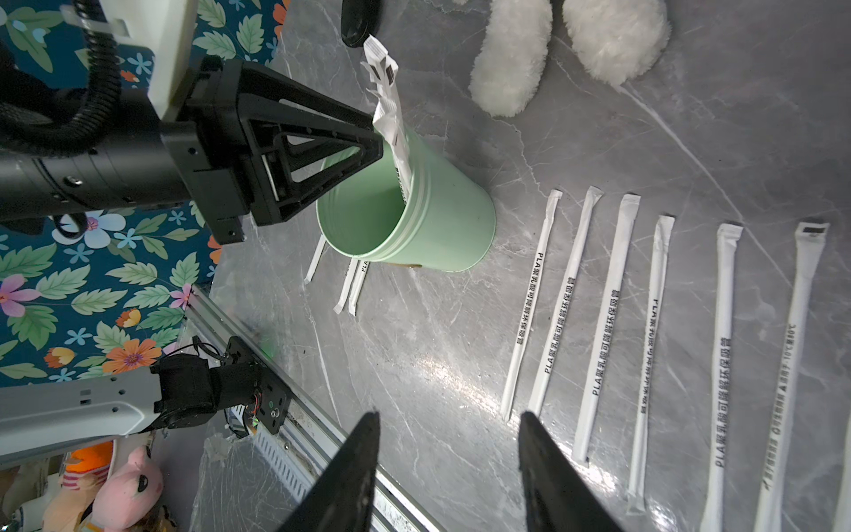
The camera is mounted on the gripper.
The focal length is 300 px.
Q1. Quick one: depth of the mint-green cup?
1. 2.9 centimeters 2. 5.9 centimeters 3. 12.0 centimeters 4. 24.3 centimeters
A1. 4.

Q2. Estimate the left/right move needed to align the gripper with the mint-green cup.
A2. left by 0.4 centimeters

